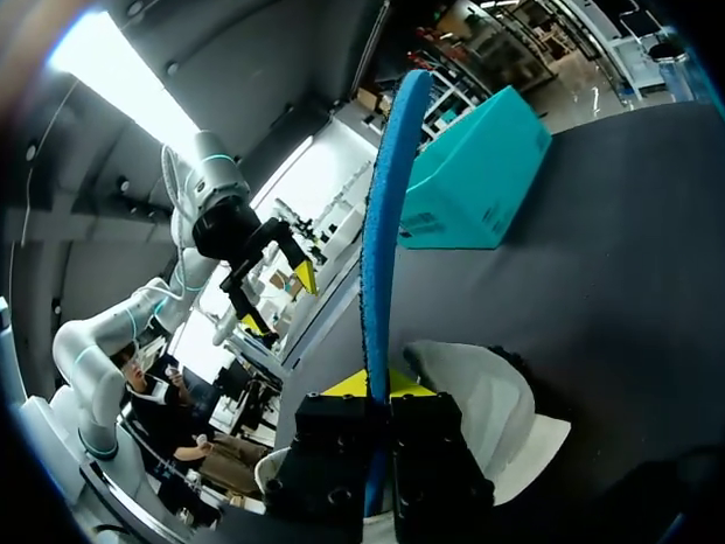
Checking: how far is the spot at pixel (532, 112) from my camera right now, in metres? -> 0.31
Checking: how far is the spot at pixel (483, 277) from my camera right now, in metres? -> 0.30
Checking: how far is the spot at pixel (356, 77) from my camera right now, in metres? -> 3.72
